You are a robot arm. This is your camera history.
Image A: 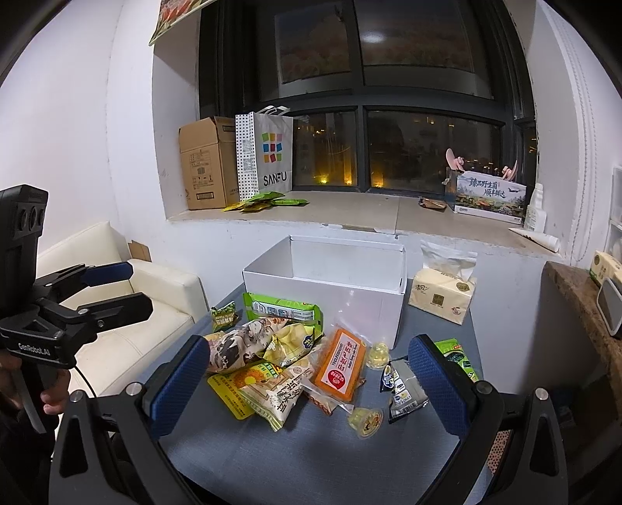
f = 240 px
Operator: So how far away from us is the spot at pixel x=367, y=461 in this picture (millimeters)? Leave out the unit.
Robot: 214
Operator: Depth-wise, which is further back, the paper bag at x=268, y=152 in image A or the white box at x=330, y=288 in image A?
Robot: paper bag
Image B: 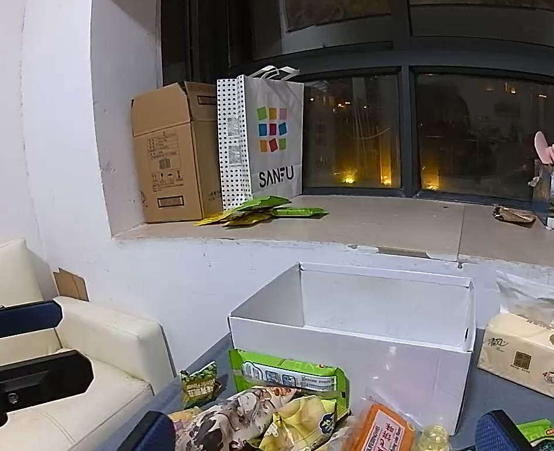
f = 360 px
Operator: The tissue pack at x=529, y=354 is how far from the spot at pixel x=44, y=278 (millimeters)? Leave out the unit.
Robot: 1583
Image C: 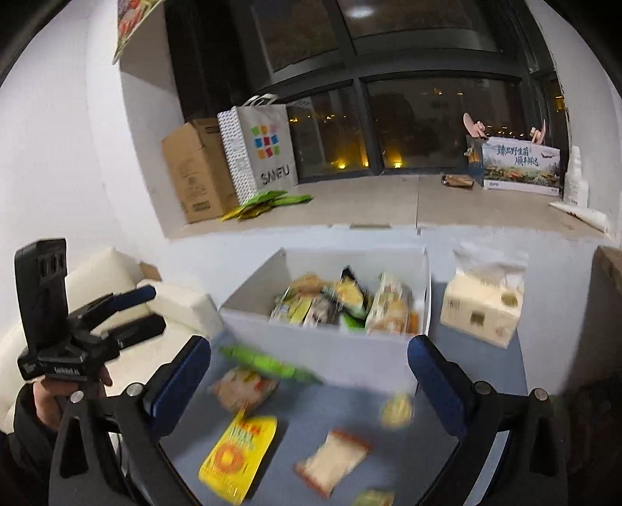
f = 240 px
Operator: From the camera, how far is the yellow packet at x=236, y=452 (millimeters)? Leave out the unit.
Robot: 222
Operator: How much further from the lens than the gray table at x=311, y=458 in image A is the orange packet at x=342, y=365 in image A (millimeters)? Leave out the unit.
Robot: 81
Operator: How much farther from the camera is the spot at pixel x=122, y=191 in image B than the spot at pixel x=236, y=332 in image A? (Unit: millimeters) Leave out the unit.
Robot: 673
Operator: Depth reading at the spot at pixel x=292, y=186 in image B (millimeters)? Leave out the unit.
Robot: 1205
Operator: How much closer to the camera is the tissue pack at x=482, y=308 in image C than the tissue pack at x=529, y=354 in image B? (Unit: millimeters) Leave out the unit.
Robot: 86
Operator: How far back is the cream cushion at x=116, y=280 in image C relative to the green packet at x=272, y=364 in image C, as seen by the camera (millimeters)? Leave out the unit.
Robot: 670
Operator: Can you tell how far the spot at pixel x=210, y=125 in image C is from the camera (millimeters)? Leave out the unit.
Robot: 714
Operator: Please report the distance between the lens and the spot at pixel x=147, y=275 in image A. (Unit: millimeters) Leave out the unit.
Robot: 987
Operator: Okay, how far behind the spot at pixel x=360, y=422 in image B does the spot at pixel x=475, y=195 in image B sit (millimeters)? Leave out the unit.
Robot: 670
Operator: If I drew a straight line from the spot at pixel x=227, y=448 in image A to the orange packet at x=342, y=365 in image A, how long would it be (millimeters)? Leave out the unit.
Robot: 196
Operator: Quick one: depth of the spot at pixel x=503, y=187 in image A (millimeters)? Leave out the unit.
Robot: 597
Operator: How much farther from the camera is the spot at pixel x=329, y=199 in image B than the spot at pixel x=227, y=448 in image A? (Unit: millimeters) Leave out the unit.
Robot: 859
